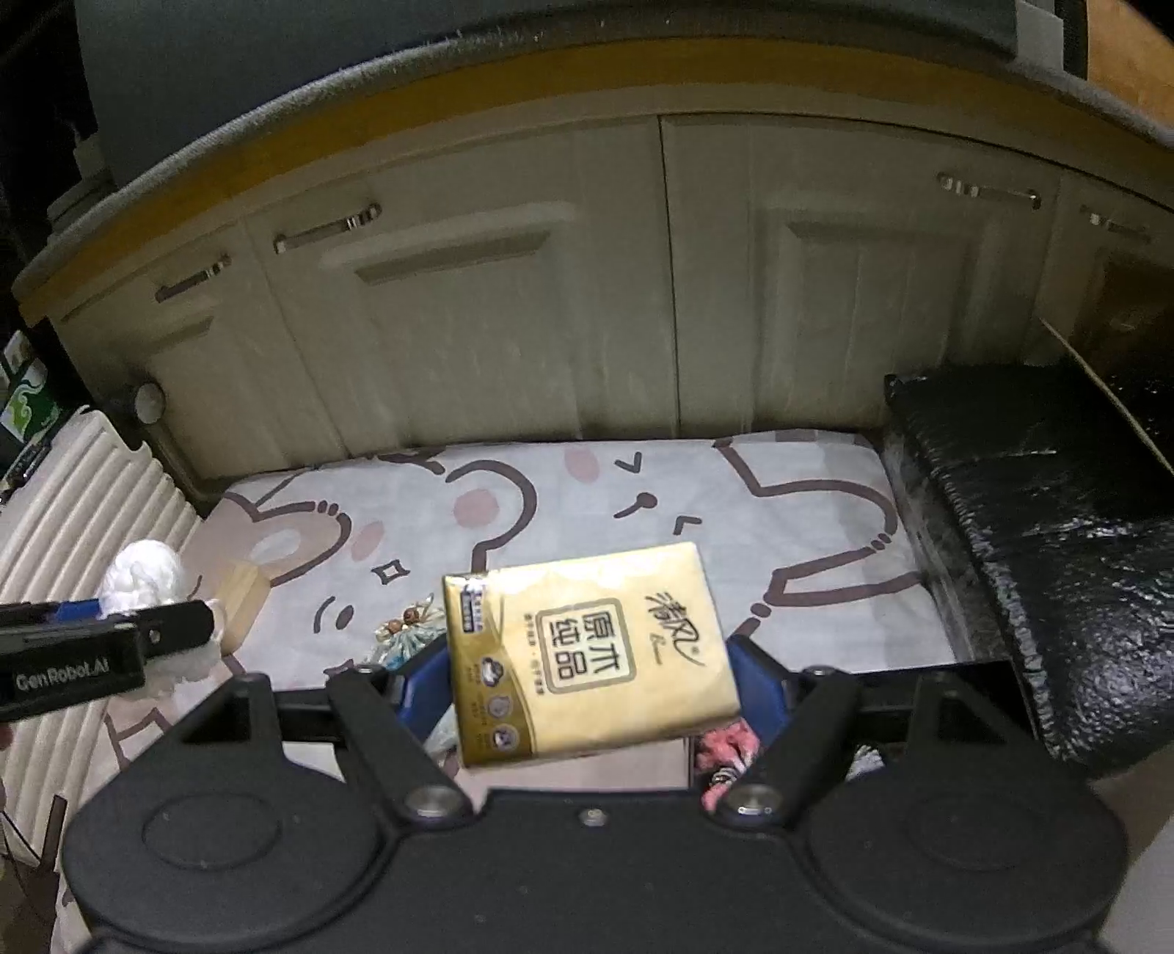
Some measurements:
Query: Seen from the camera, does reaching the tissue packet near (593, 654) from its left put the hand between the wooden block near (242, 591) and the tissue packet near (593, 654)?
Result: Yes
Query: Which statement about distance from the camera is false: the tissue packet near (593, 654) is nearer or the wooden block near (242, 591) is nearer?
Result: The wooden block is nearer
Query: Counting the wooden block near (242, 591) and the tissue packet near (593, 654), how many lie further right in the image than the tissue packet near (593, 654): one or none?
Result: None
